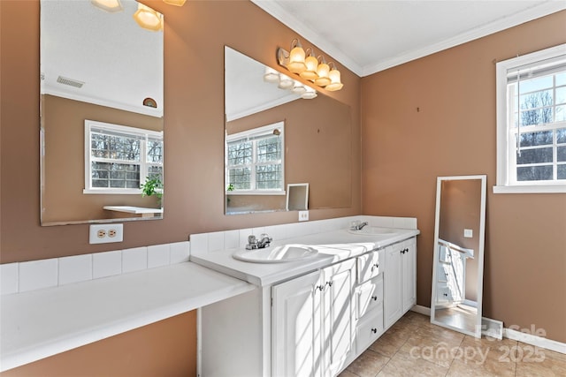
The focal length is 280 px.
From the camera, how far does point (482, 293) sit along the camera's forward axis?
2.41 m

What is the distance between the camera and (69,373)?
3.94 feet

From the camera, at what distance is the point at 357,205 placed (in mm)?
3150

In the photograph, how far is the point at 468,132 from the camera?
252 centimetres

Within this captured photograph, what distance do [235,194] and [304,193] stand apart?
2.47 ft

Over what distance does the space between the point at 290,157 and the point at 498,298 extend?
6.89 feet

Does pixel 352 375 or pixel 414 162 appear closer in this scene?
pixel 352 375

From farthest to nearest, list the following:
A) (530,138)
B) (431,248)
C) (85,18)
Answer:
(431,248)
(530,138)
(85,18)

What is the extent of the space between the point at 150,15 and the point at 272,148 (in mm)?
1084

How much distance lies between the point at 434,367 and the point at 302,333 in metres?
1.14

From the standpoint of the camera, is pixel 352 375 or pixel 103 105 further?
pixel 352 375

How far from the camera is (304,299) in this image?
1.42m

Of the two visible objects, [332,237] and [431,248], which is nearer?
[332,237]

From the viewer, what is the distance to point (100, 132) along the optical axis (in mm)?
1338

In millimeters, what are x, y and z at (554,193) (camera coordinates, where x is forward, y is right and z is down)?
(2121, 2030, 40)

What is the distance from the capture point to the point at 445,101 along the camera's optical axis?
2.66 metres

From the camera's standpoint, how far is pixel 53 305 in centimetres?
99

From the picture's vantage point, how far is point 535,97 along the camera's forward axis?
2.27 meters

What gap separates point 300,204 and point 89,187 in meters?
1.52

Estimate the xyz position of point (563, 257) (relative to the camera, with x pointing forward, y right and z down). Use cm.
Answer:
(210, 208, 51)

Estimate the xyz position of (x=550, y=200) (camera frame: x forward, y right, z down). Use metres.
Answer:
(2.14, 2.02, 0.09)

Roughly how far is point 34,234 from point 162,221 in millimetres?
520

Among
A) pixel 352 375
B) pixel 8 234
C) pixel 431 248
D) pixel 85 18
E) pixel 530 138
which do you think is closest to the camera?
pixel 8 234
